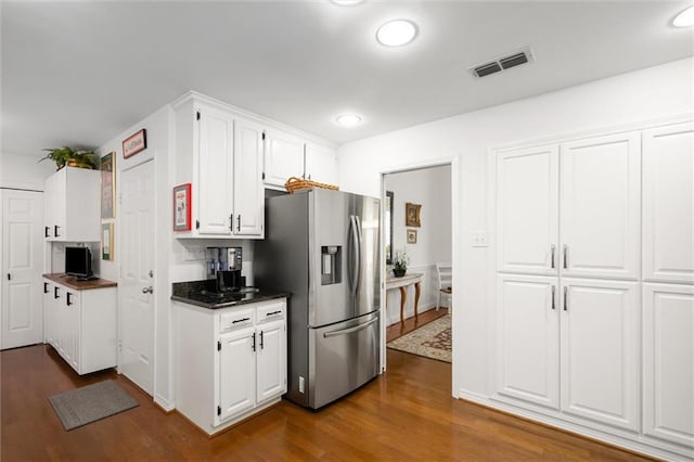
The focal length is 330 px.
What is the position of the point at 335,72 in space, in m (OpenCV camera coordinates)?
(-0.08, -1.09, 2.23)

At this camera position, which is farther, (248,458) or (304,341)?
(304,341)

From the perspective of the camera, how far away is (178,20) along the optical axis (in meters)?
1.69

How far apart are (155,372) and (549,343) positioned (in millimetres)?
3260

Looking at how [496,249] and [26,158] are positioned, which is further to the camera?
[26,158]

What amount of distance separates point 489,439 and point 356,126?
287cm

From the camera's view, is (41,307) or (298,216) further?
(41,307)

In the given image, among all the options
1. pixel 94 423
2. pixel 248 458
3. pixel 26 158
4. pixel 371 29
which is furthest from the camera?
pixel 26 158

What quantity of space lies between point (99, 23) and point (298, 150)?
74.9 inches

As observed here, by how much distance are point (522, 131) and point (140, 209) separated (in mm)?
3499

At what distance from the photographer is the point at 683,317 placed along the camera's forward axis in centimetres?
205

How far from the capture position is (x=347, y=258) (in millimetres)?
3027

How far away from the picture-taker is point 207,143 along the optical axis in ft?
8.63

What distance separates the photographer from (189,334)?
2.58m

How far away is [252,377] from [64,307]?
2.74 m

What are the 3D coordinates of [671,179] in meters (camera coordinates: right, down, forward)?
(2.09, -0.33, 2.10)

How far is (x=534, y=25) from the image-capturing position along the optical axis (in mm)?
1764

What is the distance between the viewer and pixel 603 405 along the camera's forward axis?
7.52ft

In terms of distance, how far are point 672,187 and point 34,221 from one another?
6787mm

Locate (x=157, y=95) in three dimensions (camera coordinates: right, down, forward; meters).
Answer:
(-1.50, -1.07, 2.59)

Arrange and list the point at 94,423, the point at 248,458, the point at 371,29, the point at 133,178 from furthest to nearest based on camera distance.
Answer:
the point at 133,178, the point at 94,423, the point at 248,458, the point at 371,29

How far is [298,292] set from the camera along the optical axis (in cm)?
283

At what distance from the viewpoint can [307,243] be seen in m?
2.76
